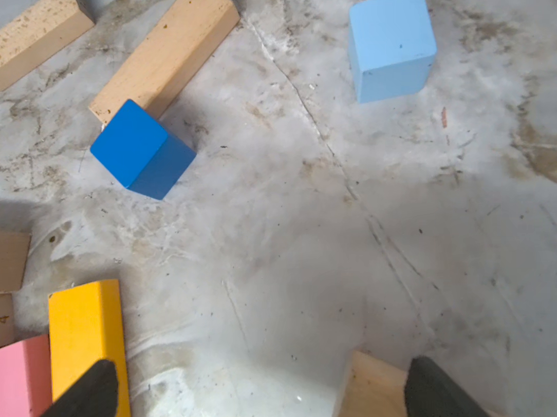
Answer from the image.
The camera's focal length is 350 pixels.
Checking the spot at <105, 293> against the light blue cube located at <392, 46>, the one with less depth is the light blue cube located at <392, 46>.
From where the picture was taken, the plain wedge block located at <370, 408> is about 12 cm away.
From where the picture was taken, the spot at <124, 395> is about 16 cm away.
